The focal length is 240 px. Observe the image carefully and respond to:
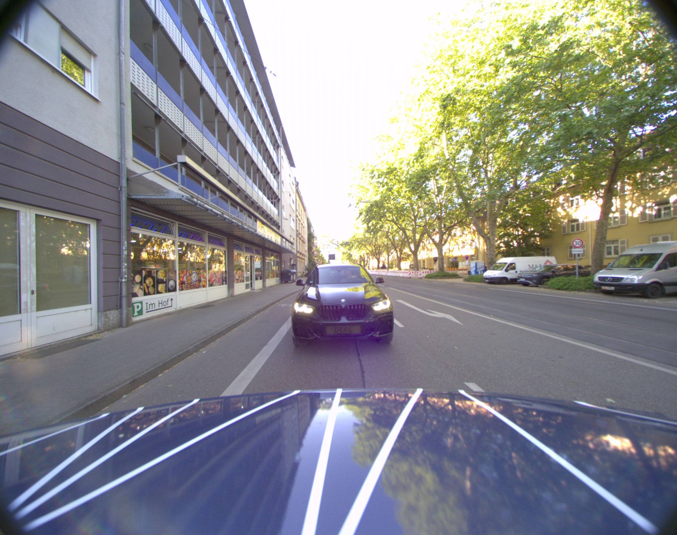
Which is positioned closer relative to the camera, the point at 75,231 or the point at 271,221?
the point at 75,231

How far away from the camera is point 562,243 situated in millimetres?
28577

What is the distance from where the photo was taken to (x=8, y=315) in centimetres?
379

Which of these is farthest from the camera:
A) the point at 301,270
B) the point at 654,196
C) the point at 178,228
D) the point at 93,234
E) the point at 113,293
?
the point at 301,270

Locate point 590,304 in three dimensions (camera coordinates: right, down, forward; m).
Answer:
(10.00, 1.38, 9.48)

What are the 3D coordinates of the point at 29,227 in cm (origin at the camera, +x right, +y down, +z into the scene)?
(-530, -73, 406)

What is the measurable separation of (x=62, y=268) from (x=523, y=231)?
4140cm

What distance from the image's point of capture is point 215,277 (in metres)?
10.7

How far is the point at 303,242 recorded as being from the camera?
45642 millimetres

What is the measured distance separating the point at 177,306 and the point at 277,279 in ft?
49.4

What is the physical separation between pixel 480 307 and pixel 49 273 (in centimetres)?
1202

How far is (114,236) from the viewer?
5.48m

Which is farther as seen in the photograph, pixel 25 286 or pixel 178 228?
pixel 178 228

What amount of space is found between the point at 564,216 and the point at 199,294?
125 ft

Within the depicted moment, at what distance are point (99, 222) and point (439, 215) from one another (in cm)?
3596

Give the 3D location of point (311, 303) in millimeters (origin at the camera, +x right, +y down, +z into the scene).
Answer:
(-535, 625, 4525)

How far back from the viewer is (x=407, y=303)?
431 inches

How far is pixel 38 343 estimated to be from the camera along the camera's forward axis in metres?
4.15

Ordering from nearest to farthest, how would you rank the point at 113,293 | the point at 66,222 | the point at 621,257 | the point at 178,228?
the point at 66,222, the point at 113,293, the point at 178,228, the point at 621,257

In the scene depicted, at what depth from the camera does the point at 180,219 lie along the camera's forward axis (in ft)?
25.3

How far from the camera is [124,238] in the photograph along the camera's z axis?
5.78 meters

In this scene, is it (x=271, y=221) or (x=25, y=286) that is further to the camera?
(x=271, y=221)

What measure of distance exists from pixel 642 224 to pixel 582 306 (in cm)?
2197
